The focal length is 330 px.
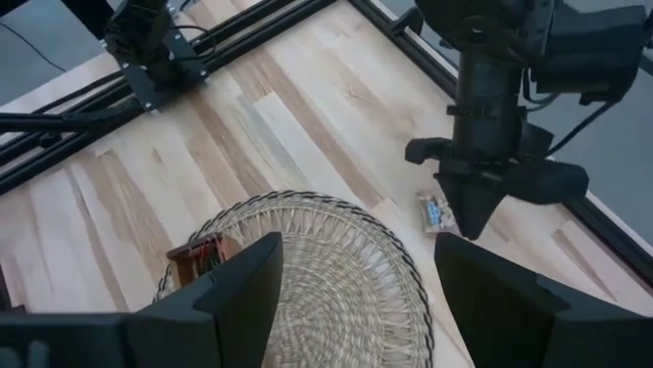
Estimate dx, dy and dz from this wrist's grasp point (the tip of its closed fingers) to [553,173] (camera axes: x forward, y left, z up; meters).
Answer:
(0.157, -0.173, 0.029)

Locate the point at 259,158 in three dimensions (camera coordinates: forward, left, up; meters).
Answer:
(0.526, 0.108, 0.044)

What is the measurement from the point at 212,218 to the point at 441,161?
13.17 inches

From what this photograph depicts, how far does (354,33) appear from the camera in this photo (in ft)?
1.991

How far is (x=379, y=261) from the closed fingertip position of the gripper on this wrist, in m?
0.357

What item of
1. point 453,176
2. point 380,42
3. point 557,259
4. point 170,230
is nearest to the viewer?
point 453,176

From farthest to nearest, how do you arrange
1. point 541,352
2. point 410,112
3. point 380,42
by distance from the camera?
point 380,42, point 410,112, point 541,352

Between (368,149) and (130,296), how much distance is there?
40.8 centimetres

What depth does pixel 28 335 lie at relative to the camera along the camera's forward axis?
36 mm

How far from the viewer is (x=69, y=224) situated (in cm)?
50.8

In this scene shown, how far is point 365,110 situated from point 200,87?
0.298m

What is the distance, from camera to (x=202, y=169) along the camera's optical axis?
0.527m

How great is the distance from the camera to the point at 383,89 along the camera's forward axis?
0.557 metres

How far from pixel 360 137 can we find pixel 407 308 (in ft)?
0.856

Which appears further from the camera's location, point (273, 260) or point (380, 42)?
point (380, 42)

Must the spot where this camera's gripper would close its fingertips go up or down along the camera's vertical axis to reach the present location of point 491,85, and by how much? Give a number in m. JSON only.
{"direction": "up", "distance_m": 0.105}

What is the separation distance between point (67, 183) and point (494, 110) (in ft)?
2.057

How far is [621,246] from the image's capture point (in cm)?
43.0

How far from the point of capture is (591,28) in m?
0.247

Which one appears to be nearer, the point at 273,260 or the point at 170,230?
the point at 273,260

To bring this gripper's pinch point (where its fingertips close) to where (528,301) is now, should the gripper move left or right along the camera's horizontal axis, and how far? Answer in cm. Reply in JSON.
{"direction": "right", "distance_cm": 2.8}

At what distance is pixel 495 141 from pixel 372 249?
0.732 feet

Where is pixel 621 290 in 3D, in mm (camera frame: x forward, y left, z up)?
(419, -378, -134)

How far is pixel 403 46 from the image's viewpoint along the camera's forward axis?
0.576 meters

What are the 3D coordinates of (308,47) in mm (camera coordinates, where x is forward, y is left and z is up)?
(603, 35, 254)

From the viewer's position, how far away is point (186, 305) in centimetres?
6.1

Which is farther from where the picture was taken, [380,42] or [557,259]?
[380,42]
